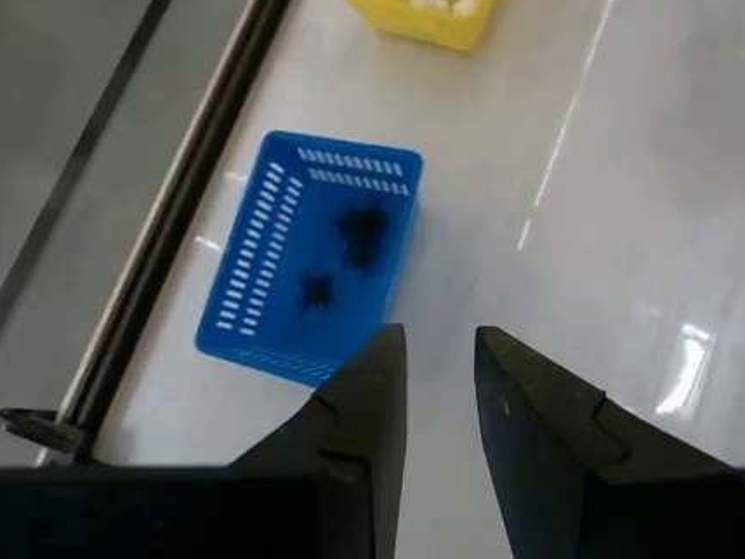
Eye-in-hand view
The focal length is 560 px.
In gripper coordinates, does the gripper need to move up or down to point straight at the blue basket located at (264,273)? down
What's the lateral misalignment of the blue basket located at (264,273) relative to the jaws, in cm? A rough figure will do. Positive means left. +10
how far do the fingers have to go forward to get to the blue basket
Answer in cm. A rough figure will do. 27
